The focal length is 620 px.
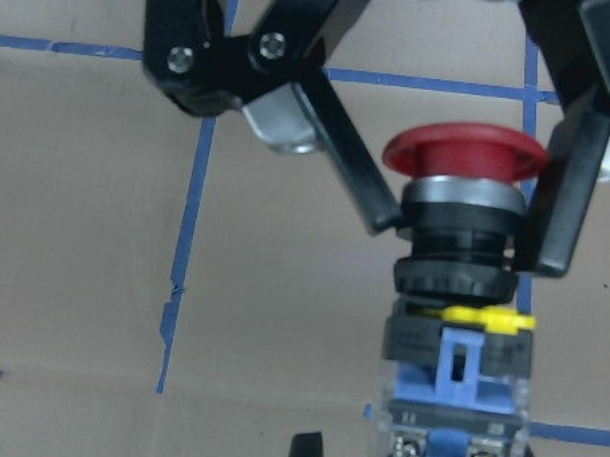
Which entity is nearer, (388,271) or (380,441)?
(380,441)

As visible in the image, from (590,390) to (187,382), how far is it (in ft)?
0.876

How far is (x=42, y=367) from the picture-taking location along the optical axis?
16.69 inches

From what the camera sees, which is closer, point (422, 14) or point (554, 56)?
point (554, 56)

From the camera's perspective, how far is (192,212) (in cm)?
45.4

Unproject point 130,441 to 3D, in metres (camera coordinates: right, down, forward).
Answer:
(-0.111, 0.137, 0.405)

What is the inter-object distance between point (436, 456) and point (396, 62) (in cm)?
39.8

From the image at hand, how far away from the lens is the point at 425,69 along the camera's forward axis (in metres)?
0.480

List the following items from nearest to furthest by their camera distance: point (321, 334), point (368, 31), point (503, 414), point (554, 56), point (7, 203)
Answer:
point (503, 414), point (554, 56), point (321, 334), point (7, 203), point (368, 31)

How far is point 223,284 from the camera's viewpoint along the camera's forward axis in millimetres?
435

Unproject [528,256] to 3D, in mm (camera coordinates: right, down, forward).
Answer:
(49, 6, 132)

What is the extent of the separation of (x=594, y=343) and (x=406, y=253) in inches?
5.54

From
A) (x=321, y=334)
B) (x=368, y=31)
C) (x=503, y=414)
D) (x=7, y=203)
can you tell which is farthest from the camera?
(x=368, y=31)

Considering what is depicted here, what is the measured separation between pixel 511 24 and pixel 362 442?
34.1cm

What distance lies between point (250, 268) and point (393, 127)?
0.150m

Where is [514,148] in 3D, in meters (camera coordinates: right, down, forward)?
(0.047, -0.018, 0.139)

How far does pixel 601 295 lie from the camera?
1.363 feet

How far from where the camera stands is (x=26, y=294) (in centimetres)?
44.1

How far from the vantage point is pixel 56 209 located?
46.0 cm

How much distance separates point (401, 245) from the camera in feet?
1.430

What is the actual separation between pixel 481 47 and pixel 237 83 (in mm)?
387

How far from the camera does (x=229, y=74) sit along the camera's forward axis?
0.476ft

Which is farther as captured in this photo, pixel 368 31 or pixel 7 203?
pixel 368 31
